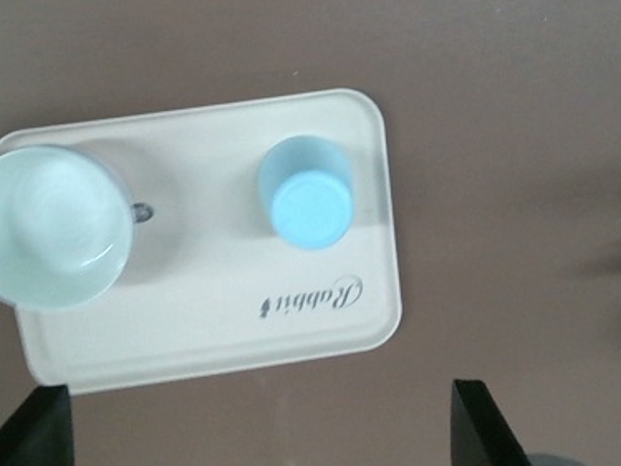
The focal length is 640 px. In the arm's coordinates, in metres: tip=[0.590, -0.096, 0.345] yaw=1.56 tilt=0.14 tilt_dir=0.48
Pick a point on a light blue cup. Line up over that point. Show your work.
Light blue cup: at (305, 173)
Spot straight below the gripper: (262, 138)
Gap right in the picture ~ 0.028 m
Gap up in the picture ~ -0.009 m
Picture right, in the arm's axes = (cos(yaw), sin(yaw)) = (cos(1.56), sin(1.56)) = (0.011, 1.000)
Picture up, in the arm's axes = (-sin(yaw), cos(yaw)) = (-1.000, 0.011)
Move = gap right * picture right + gap up * picture up = 0.028 * (0.011, 1.000) + (-0.009) * (-1.000, 0.011) = (0.009, 0.028) m
Target = tip + move = (0.590, -0.096) + (0.009, 0.028) = (0.599, -0.068) m
Length of the move = sqrt(0.009**2 + 0.028**2) = 0.029 m
Lined up before the move (within 0.02 m)? 0.029 >= 0.02, so no
